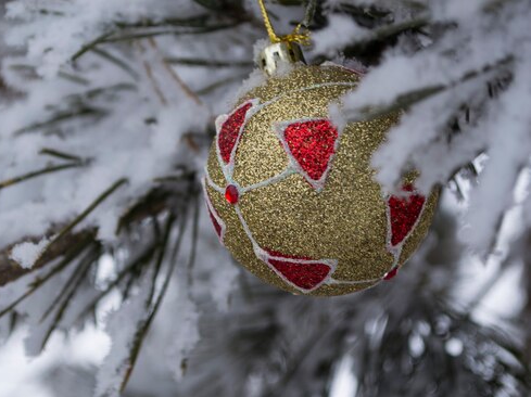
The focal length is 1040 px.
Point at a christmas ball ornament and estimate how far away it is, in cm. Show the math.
Position in the image: (308, 186)
Endpoints: (258, 60), (365, 287)
Span in the image = √((365 − 258)² + (287 − 60)²) = 251 px
Actual span ≈ 7.0 cm
Depth = focal length × actual span / span in the image = 1040 × 7.0 / 251 = 29.0 cm
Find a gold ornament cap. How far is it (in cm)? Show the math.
Position in the image: (279, 56)
Endpoints: (256, 63), (301, 49)
Span in the image = √((301 − 256)² + (63 − 49)²) = 47 px
Actual span ≈ 1.4 cm
Depth = focal length × actual span / span in the image = 1040 × 1.4 / 47 = 31.0 cm
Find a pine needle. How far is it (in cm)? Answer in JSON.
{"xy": [8, 184], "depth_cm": 35.5}
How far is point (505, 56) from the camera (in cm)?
25.5
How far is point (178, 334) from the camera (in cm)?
38.8
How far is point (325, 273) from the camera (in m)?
0.297
